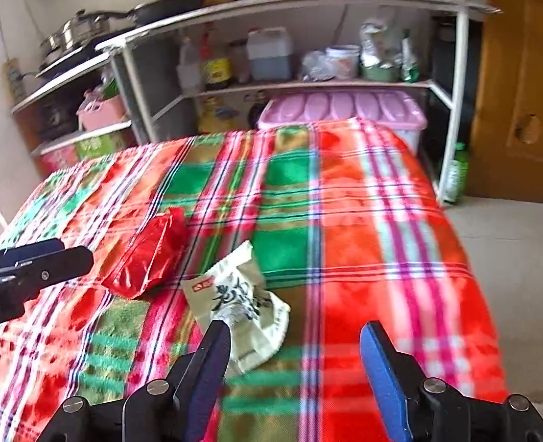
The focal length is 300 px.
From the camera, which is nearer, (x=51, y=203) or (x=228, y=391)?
(x=228, y=391)

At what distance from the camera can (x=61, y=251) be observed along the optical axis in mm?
148

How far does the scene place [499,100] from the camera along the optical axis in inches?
29.29

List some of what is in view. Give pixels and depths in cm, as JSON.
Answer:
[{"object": "pale green packet", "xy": [242, 304], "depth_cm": 18.3}, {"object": "red packet", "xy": [149, 255], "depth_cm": 23.6}]

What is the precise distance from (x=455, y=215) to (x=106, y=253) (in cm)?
107.0

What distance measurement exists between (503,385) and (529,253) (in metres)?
0.993

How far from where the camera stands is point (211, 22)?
0.975 metres

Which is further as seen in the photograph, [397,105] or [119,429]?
[397,105]

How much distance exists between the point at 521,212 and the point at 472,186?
253 mm

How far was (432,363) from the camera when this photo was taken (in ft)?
0.434

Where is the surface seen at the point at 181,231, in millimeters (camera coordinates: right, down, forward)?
(-73, 8, 240)

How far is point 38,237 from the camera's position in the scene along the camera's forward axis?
0.306 meters

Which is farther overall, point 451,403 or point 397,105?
point 397,105

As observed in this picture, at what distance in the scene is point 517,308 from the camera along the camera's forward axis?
0.630 m

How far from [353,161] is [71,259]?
10.47 inches

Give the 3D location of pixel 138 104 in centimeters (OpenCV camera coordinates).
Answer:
(-45.7, -40.8, 91.3)

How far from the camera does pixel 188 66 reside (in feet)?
3.456

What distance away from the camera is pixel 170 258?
0.709 ft
